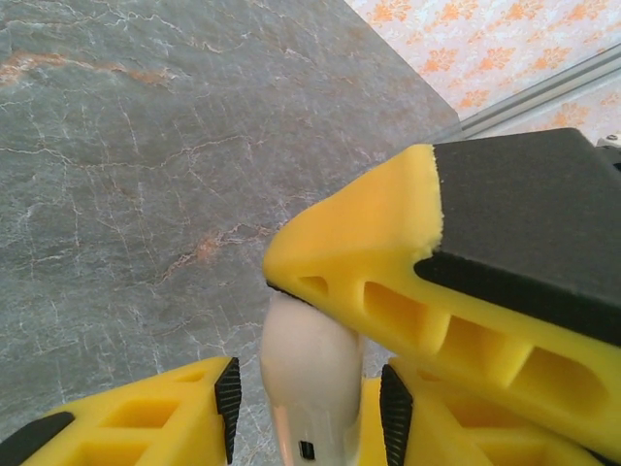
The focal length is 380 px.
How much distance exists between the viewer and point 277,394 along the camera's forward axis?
0.069 meters

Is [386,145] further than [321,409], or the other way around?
[386,145]

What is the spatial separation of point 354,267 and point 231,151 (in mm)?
197

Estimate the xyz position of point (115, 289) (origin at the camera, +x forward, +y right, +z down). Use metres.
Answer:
(0.163, -0.082, 0.024)

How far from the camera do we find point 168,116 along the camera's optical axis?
0.693 feet

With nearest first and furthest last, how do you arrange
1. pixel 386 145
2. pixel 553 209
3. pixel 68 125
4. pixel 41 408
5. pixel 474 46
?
1. pixel 553 209
2. pixel 41 408
3. pixel 68 125
4. pixel 386 145
5. pixel 474 46

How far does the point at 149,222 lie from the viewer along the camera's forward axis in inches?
7.25

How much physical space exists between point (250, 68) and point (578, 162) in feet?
0.846

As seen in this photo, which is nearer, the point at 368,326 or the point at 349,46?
the point at 368,326

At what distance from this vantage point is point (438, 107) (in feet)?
2.062

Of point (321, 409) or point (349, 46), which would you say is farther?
point (349, 46)

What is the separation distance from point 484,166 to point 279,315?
45mm

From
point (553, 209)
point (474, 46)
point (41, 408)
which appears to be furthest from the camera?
point (474, 46)

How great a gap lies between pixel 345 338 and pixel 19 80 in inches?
6.99

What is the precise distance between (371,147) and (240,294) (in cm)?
24.0

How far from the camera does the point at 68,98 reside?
17.2 cm

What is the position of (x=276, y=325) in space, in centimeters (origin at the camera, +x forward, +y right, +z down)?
(6.9, -0.5, 1.7)

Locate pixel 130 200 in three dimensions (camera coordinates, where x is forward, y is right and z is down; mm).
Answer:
(180, -83, -16)

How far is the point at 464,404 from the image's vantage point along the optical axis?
64 mm

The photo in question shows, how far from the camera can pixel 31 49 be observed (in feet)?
0.547

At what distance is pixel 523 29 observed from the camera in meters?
0.542

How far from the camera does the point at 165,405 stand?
6.8 cm

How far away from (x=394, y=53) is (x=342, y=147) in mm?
280
